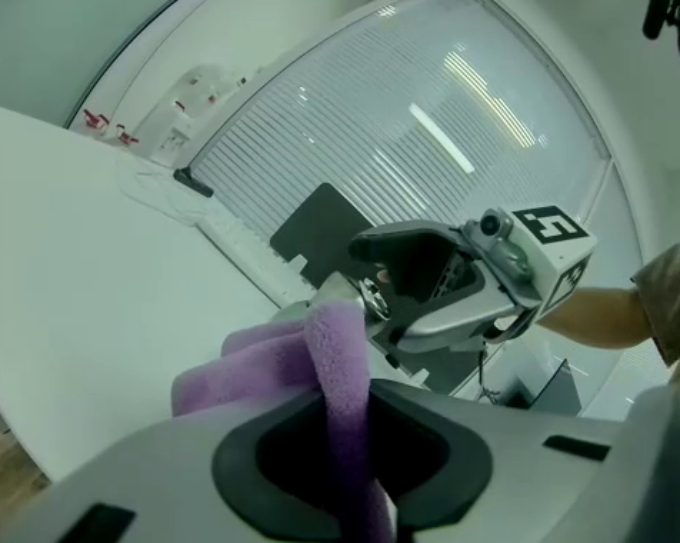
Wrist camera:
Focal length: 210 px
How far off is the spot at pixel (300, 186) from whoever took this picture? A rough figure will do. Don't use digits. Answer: Six hundred eighteen millimetres
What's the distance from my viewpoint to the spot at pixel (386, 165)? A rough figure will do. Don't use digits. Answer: Six hundred twenty-three millimetres
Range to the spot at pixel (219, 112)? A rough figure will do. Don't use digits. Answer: Five hundred forty-two millimetres
